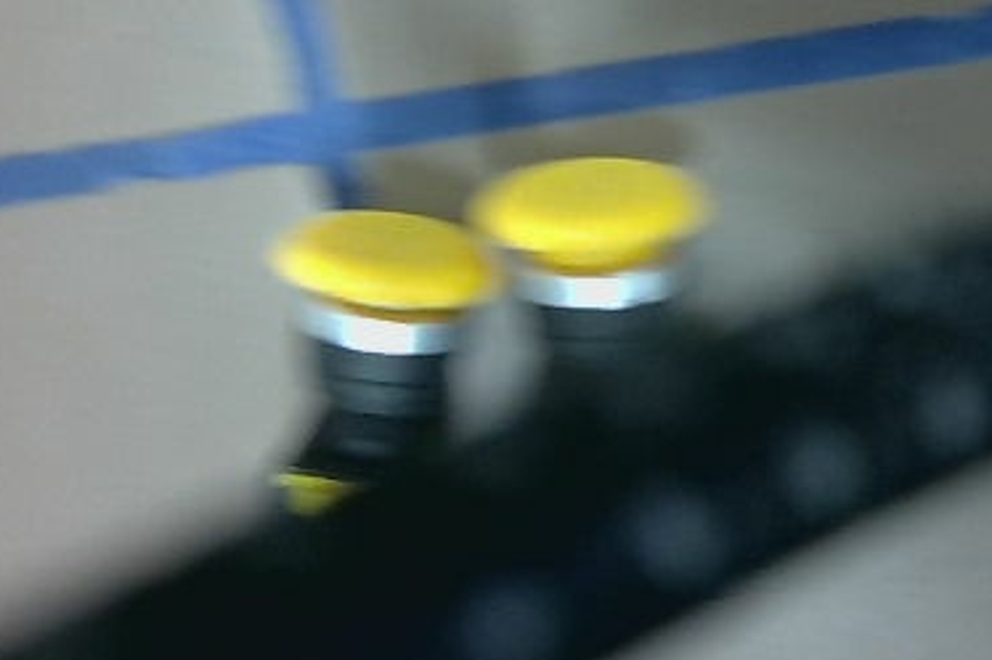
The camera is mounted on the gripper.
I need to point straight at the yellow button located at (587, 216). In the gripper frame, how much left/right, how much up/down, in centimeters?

Left 2.8 cm and up 3.7 cm

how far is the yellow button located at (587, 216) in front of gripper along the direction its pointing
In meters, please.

0.078 m

